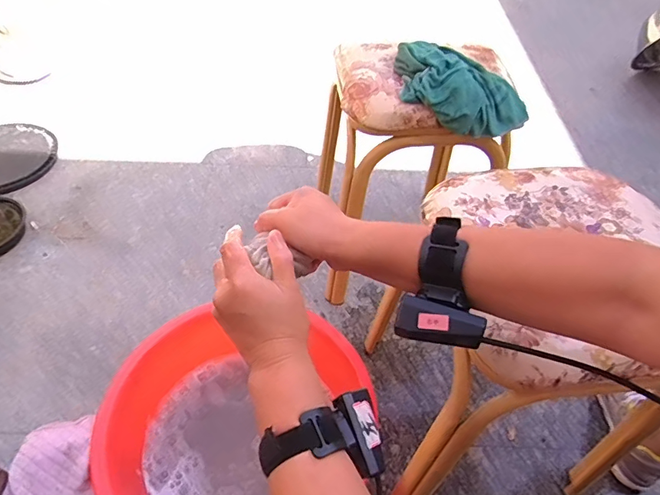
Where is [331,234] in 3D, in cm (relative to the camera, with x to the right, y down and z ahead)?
(0.1, -1.2, 40.7)

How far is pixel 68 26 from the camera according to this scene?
203.4 centimetres

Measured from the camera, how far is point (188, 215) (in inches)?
48.41

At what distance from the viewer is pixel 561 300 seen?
0.334m

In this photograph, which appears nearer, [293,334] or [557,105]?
[293,334]

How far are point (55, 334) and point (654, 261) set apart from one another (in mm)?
1089

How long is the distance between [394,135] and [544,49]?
1538 millimetres

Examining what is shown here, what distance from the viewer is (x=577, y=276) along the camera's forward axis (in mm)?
325

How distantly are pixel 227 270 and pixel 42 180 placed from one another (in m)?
1.153

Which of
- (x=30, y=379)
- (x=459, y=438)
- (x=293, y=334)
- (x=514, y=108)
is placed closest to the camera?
(x=293, y=334)

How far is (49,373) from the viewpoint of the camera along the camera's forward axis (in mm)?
942

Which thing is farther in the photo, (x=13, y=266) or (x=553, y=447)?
(x=13, y=266)

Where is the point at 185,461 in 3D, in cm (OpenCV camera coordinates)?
(-25.8, 38.2, 81.5)

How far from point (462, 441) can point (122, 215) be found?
3.413ft

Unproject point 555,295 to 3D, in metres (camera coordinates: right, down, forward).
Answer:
(0.165, 0.035, 0.335)

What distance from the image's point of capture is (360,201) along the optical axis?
84.0 cm

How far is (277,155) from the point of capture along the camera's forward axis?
1402 millimetres

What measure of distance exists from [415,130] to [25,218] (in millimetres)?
1045

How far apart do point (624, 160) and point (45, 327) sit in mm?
1662

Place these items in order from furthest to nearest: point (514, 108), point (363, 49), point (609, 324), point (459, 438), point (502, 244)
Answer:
point (363, 49) > point (514, 108) > point (459, 438) > point (502, 244) > point (609, 324)

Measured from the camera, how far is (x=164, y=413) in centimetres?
86.3

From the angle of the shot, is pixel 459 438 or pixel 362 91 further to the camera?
pixel 362 91

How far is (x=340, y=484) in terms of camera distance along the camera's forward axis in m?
0.332
